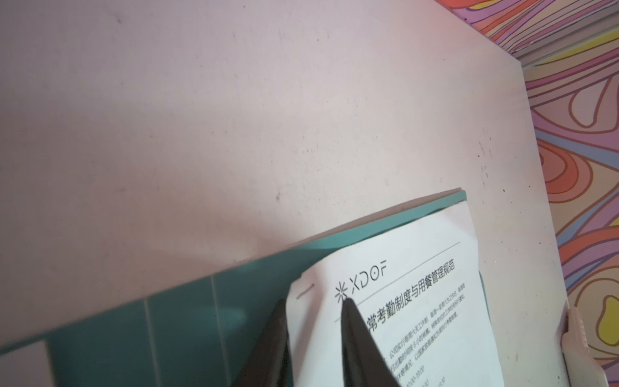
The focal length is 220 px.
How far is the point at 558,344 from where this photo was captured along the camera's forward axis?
0.352m

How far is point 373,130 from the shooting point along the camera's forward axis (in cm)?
15.0

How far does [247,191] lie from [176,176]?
27 millimetres

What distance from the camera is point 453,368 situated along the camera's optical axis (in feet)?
0.563

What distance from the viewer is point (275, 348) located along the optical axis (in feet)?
0.229

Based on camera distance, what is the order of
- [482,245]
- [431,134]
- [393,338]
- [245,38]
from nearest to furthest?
[245,38], [393,338], [431,134], [482,245]

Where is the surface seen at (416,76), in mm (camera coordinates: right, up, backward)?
(95, 97, -192)

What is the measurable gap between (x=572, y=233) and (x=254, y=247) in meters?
0.677

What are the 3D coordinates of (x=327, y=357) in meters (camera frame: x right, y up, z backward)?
(0.009, -0.073, -0.107)

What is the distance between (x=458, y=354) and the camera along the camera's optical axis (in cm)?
17.7

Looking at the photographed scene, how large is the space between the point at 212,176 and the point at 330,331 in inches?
3.45

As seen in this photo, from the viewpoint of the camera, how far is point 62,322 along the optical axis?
6.4 centimetres

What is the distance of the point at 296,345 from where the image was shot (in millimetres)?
98

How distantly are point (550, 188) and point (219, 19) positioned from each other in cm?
67.9

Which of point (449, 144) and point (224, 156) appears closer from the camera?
point (224, 156)

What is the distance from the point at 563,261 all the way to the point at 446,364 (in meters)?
0.538

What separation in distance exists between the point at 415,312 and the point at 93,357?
16.3cm

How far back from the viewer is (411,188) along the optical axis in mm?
168

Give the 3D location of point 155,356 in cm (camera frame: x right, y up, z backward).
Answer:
(-5.0, -5.0, -7.4)

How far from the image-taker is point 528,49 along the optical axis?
44.7cm

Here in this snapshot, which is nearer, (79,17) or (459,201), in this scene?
(79,17)

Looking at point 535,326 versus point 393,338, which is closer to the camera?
point 393,338

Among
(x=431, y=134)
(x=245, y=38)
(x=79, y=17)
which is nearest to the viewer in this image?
(x=79, y=17)
